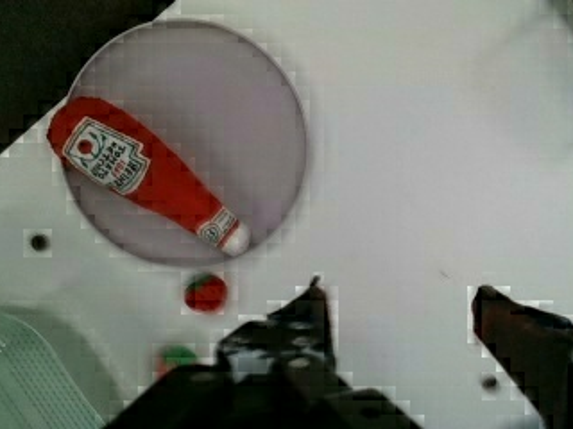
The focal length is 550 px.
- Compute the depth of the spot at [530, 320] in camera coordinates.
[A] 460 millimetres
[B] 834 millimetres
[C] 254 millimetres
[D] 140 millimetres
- [D]
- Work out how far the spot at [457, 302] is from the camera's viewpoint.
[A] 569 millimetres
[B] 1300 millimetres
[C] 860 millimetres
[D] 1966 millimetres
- [A]
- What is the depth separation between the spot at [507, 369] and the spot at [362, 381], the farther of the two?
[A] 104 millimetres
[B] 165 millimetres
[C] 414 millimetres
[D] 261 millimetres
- [C]
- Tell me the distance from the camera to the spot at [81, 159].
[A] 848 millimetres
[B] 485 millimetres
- [B]
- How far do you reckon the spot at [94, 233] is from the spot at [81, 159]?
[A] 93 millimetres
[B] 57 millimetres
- [A]
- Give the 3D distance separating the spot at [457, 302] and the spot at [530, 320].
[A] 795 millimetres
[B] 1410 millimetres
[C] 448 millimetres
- [C]
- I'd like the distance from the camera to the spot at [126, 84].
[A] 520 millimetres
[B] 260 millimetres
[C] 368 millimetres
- [A]
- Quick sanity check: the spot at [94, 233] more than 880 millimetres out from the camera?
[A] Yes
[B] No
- [B]
